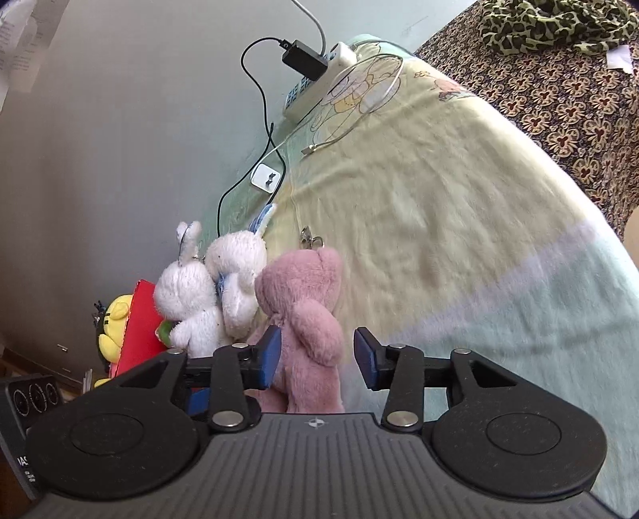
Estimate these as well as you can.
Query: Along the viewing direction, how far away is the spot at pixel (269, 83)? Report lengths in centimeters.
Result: The camera is 55.5 cm from the spot at pixel (269, 83).
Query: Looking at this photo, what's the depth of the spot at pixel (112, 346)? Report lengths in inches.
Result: It's 12.9 in away.
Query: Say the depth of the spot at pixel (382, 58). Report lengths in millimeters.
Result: Looks like 337 mm.
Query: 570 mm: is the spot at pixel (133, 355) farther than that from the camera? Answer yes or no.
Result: no
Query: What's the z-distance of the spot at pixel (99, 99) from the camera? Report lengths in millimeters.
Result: About 487 mm.
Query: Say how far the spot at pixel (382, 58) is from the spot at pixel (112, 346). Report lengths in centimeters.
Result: Close to 54.5 cm.
